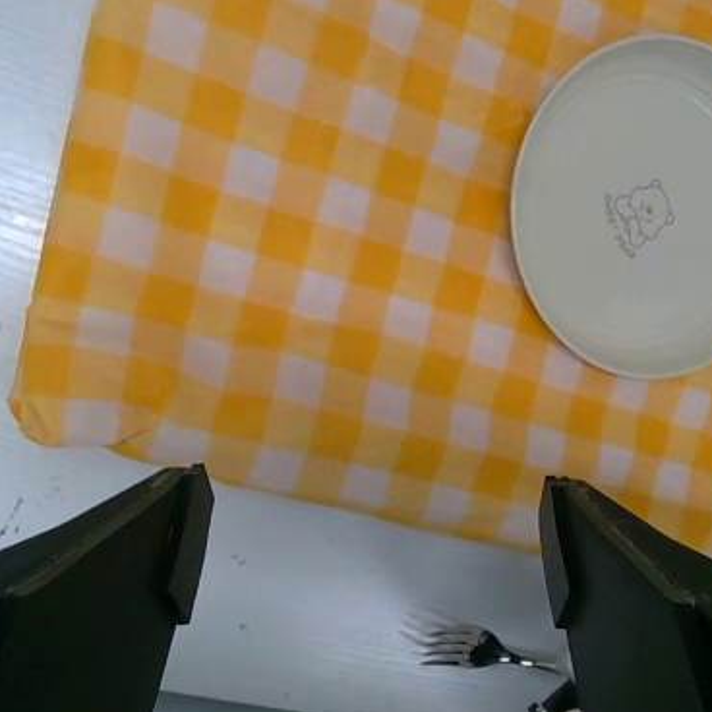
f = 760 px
Still short of the plate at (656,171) after the jaws advance 20cm straight ahead?
=> yep
how much further forward from the jaw tips to the fabric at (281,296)
Use centimetres.
=> 22.2
Would you need to slide right to line up with the fabric?
=> nope
Relative to my gripper, is the plate on the left or the right?
=> right
